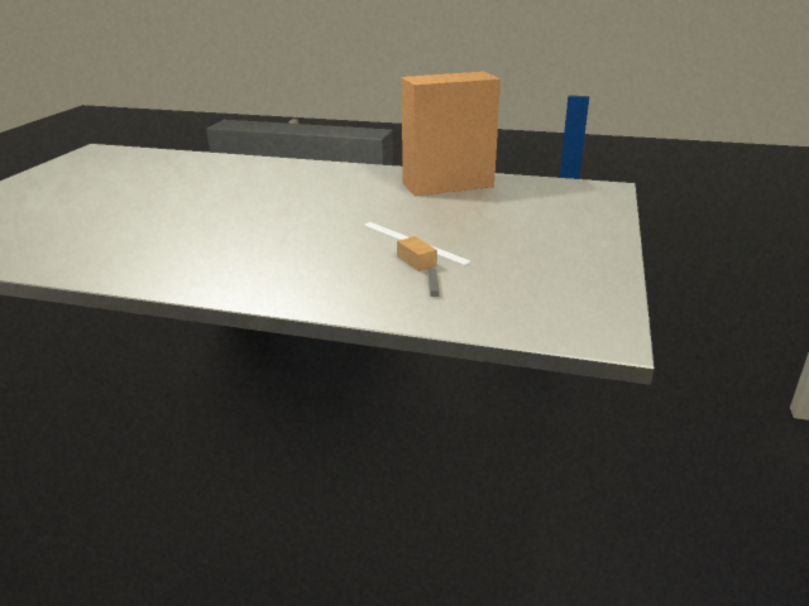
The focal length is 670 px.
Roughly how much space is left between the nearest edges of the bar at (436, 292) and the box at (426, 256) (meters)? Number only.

0.018

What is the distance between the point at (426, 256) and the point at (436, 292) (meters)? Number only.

0.103

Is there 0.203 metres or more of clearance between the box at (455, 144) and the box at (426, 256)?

yes

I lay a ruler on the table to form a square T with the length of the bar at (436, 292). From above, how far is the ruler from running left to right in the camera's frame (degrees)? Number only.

1

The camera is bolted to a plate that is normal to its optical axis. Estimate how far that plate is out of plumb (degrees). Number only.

29

